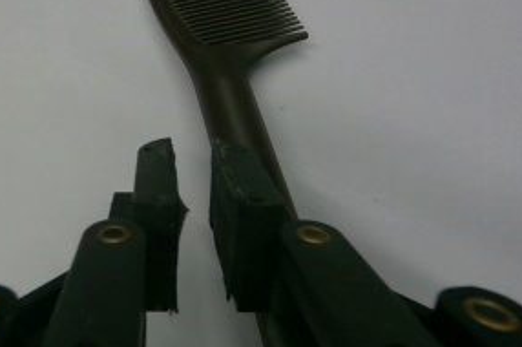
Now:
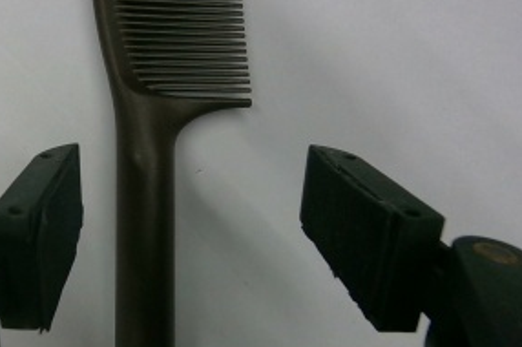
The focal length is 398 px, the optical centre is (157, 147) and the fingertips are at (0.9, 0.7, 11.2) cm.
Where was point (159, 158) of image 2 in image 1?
[237, 86]
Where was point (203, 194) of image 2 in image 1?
[293, 125]
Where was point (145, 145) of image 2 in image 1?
[219, 80]
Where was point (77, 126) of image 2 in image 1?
[163, 103]
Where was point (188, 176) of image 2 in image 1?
[273, 113]
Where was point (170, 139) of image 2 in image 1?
[241, 71]
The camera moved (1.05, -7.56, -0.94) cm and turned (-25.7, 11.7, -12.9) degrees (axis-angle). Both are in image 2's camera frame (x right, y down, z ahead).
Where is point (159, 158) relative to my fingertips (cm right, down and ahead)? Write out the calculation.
Match in image 1: (237, 86)
Lens distortion: small
With the camera's turn undone = (237, 86) rotated by (25.7, -11.7, 12.9) degrees = (197, -105)
Disparity in y = -105 - 158 = -263 px
Pixels from centre = -105 - 147 = -252 px
Depth = (focal length * move down - pixels from centre * move ahead) / disparity = (398 * (-7.56) - (-252) * (-0.94)) / (-263) = (-3008.88 - 236.88) / (-263) = -3245.76 / (-263) = 12.3 cm
Right of the camera = (x - centre x) * depth / focal length = (159 - 157) * 12.3 / 398 = 0.1 cm
Down from the camera = (y - centre y) * depth / focal length = (158 - 147) * 12.3 / 398 = 0.3 cm
From the fingertips = (right, down, depth) - fingertips = (0.1, 0.3, 12.3) - (0.9, 0.7, 11.2) = (-0.8, -0.4, 1.1) cm
Would the fingertips close on that exact spot? maybe
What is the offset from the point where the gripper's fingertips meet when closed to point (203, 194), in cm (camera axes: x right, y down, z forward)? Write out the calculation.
Match in image 1: (293, 125)
Lens distortion: small
With the camera's turn undone = (293, 125) rotated by (25.7, -11.7, 12.9) degrees = (240, -39)
Disparity in y = -39 - 194 = -233 px
Pixels from centre = -39 - 147 = -186 px
Depth = (focal length * move down - pixels from centre * move ahead) / disparity = (398 * (-7.56) - (-186) * (-0.94)) / (-233) = (-3008.88 - 174.84) / (-233) = -3183.72 / (-233) = 13.7 cm
Right of the camera = (x - centre x) * depth / focal length = (203 - 157) * 13.7 / 398 = 1.6 cm
Down from the camera = (y - centre y) * depth / focal length = (194 - 147) * 13.7 / 398 = 1.6 cm
From the fingertips = (right, down, depth) - fingertips = (1.6, 1.6, 13.7) - (0.9, 0.7, 11.2) = (0.7, 0.9, 2.5) cm
Would the fingertips close on that exact spot? no
